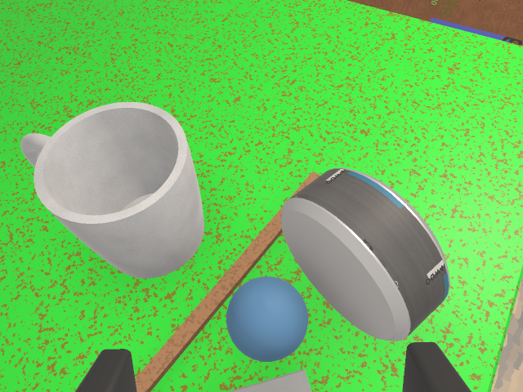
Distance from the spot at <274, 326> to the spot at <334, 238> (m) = 0.053 m
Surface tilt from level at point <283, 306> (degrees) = 25 deg
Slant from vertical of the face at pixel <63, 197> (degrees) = 2 deg
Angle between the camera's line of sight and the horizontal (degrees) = 57 deg
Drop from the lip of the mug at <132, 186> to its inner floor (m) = 0.076 m
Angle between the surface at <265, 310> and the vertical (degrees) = 82 deg
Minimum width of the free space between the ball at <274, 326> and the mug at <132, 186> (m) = 0.042 m
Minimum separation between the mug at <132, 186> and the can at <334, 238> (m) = 0.048 m
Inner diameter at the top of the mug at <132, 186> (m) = 0.068 m
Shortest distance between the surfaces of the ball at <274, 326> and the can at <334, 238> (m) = 0.013 m
